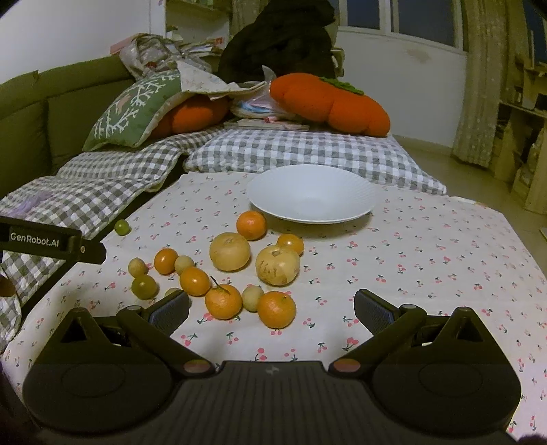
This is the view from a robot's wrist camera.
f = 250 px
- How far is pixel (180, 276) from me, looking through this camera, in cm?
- That's 27.8 cm.
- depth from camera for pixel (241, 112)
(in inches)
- It's roughly 29.4 in from the lens.
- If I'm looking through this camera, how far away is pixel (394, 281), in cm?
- It's 28.7 cm away.
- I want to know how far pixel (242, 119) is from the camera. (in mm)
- 721 mm from the camera.
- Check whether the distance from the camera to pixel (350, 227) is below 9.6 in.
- No.
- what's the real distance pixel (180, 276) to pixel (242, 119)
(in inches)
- Just about 23.4 in.
